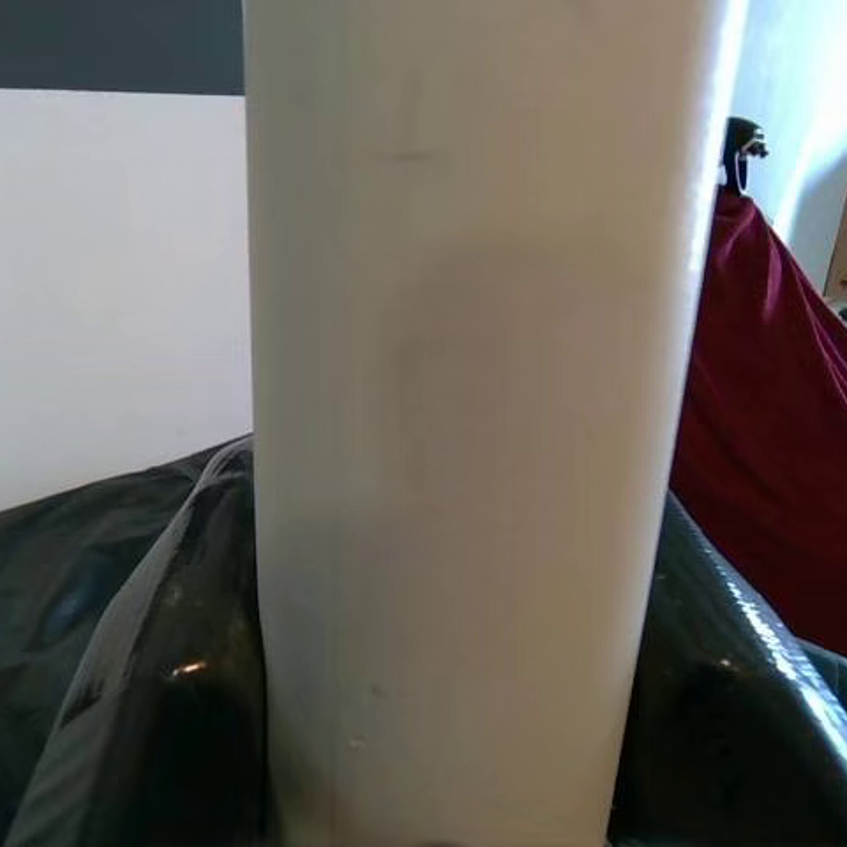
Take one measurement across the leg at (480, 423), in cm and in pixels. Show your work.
True size ≈ 3.6 cm
Endpoints: (254, 423), (676, 423)
Size in pixels = 676 − 254 = 422 px
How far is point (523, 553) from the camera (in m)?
0.055
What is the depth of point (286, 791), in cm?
6.4
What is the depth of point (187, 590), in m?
0.062
